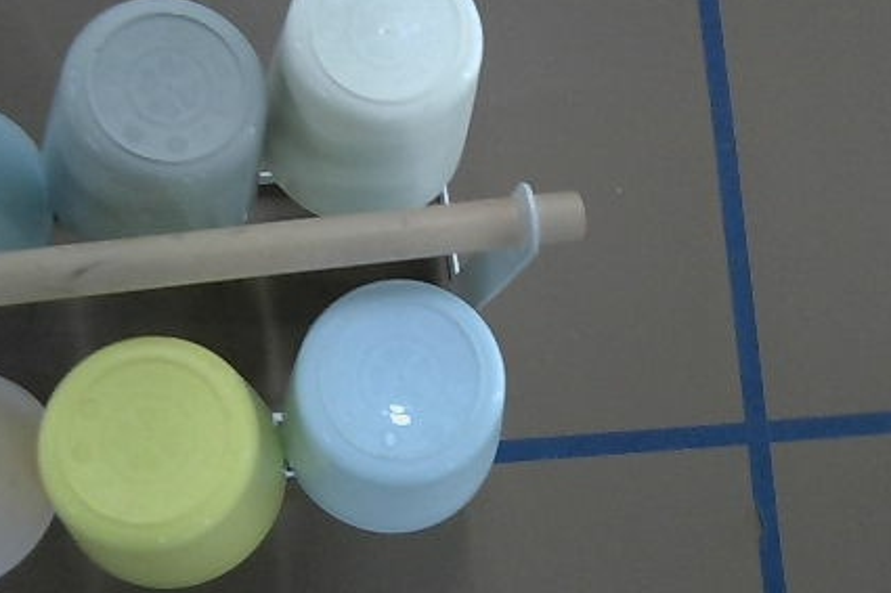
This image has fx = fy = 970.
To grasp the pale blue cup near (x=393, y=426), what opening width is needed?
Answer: 2.3 in.
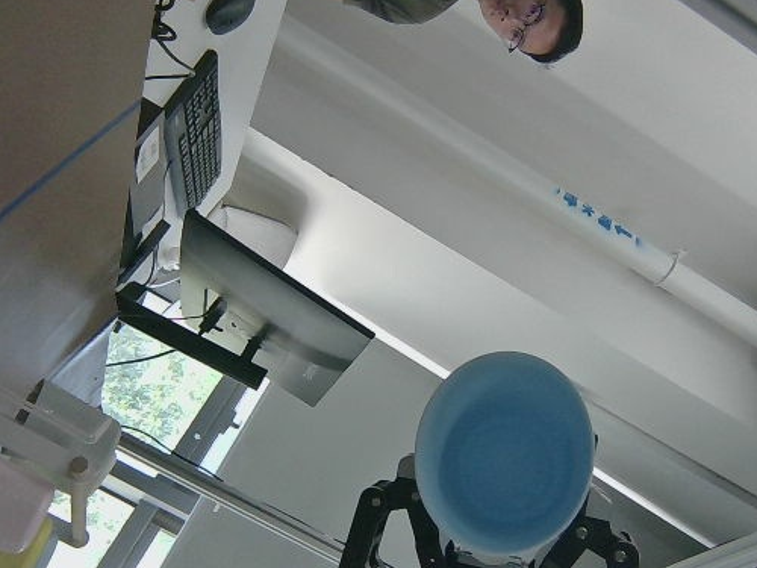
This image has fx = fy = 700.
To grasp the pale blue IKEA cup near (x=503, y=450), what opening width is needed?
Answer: 2.9 in.
